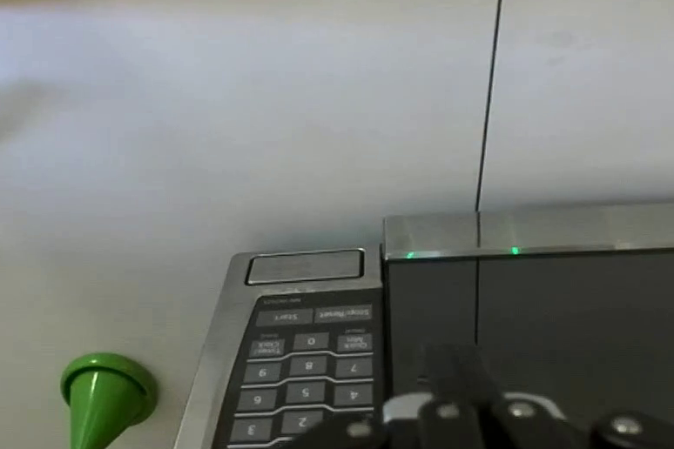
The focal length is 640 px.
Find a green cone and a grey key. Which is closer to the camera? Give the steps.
Green cone: pixel (107, 382), depth ≈ 45.2 cm
Grey key: pixel (304, 391), depth ≈ 28.0 cm
Depths: 28.0 < 45.2
Answer: grey key
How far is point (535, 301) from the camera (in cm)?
30.1
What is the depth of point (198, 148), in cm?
36.0
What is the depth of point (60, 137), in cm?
36.0
